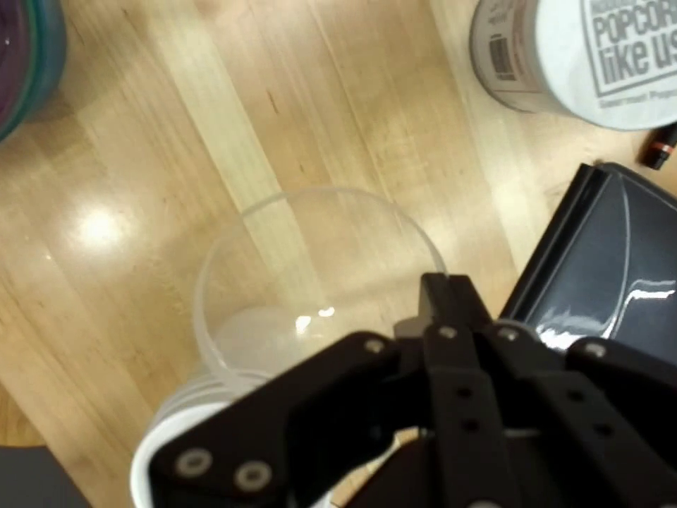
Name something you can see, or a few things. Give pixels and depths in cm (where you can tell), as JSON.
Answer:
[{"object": "white popcorn can", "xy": [645, 49], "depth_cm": 17.8}, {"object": "clear round plastic container", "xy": [328, 262]}, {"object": "dark grey dustpan", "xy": [666, 296], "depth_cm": 29.7}]

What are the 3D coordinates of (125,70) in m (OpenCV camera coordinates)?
(-0.107, -0.093, 0.265)

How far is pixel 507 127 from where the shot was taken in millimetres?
274

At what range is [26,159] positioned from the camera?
0.279 metres

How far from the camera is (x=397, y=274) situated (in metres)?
0.301

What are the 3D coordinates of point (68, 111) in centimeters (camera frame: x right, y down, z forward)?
(-13.9, -7.3, 27.2)

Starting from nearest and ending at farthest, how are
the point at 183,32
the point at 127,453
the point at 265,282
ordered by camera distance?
1. the point at 183,32
2. the point at 265,282
3. the point at 127,453

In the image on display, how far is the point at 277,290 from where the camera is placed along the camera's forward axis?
0.997 ft

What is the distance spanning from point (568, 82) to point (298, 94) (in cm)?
13.6

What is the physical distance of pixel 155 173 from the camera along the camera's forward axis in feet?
0.925

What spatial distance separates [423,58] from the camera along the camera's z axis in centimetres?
26.3

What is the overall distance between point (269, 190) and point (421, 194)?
0.276ft

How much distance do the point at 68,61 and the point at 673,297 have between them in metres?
0.354

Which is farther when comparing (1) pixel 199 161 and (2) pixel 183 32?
(1) pixel 199 161

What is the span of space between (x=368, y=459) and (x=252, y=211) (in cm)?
19.4

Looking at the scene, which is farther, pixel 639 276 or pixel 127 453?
pixel 127 453

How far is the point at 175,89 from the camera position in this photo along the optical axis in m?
0.268

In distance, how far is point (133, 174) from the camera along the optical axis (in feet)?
0.925
